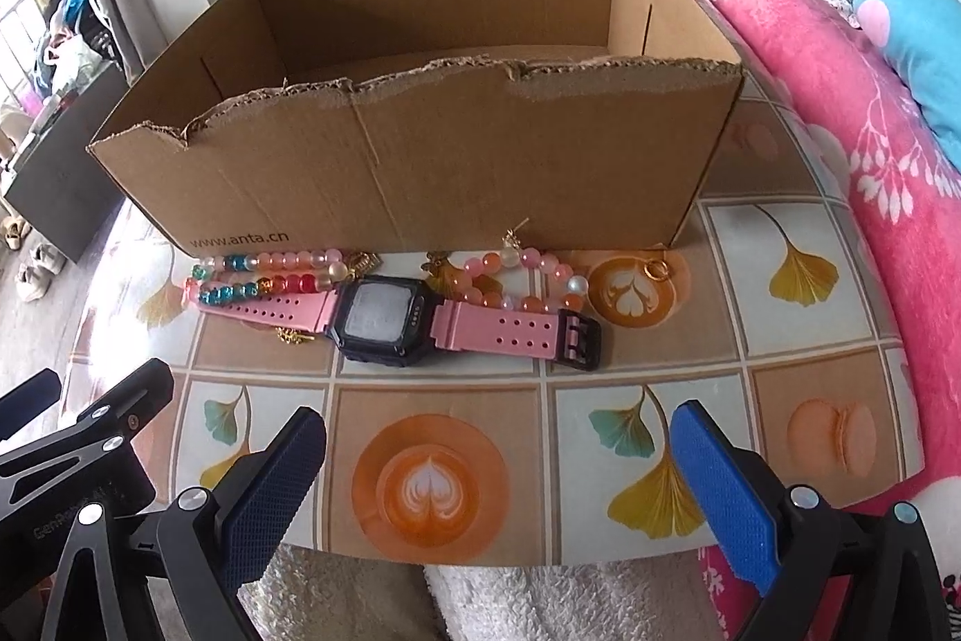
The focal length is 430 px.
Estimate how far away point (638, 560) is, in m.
0.159
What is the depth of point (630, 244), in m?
0.210
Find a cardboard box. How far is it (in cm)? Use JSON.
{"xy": [435, 88], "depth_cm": 13.0}
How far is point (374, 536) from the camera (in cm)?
15.4
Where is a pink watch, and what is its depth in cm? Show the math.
Location: (385, 320)
Edge pixels: (397, 365), (405, 278)
Span in the image = sqrt((405 - 397)^2 + (365 - 278)^2) = 87 px
True span ≈ 4.1 cm
Distance = focal length * true span / span in the image = 430 * 4.1 / 87 = 20.3 cm
